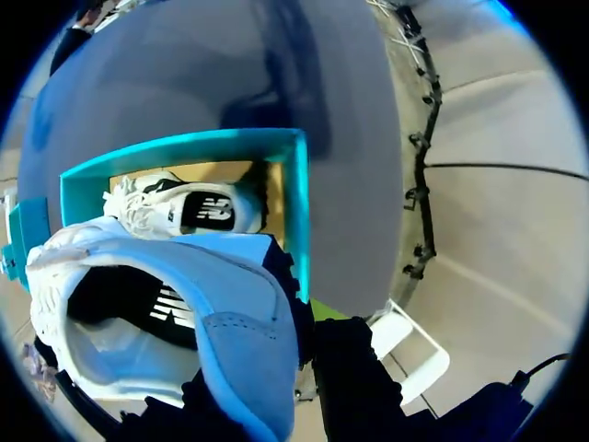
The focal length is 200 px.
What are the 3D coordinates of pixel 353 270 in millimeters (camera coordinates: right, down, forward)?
(120, 88, 362)

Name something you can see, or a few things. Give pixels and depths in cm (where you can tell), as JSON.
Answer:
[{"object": "shoebox", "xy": [183, 146], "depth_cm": 17.2}, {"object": "shoe", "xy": [238, 322]}]

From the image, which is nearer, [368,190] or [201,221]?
[201,221]

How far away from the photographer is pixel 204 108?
10.51 inches

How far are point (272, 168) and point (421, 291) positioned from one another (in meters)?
1.467

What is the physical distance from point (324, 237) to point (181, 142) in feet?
0.876

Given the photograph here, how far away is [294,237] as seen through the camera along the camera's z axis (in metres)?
0.219

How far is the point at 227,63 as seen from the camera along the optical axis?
25.3cm

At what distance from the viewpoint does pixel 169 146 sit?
16.1 centimetres

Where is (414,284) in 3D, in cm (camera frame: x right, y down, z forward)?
(96.5, 46.3, 127.6)

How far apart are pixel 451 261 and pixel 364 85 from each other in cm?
131.6

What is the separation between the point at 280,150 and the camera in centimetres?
22.5

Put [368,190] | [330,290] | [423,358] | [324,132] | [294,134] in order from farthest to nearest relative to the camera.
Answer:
1. [423,358]
2. [330,290]
3. [368,190]
4. [324,132]
5. [294,134]

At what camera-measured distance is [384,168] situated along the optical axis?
332 mm

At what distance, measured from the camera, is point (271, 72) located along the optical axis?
0.269 metres

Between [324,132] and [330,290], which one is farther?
[330,290]

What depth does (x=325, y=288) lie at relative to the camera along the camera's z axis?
360 millimetres

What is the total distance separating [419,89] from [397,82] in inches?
9.99
